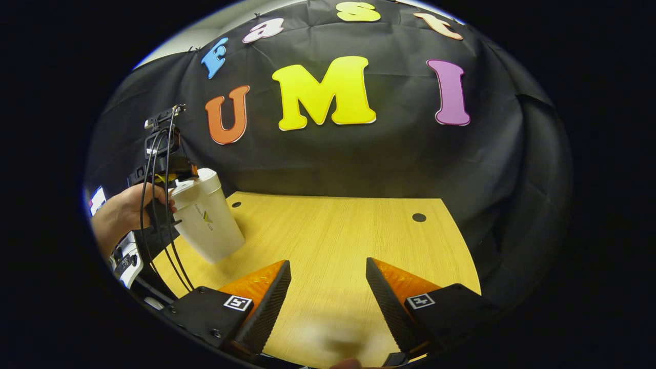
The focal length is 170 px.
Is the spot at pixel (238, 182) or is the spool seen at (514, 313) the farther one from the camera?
This photo doesn't show any spool.
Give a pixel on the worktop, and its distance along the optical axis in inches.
(349, 230), 20.4in
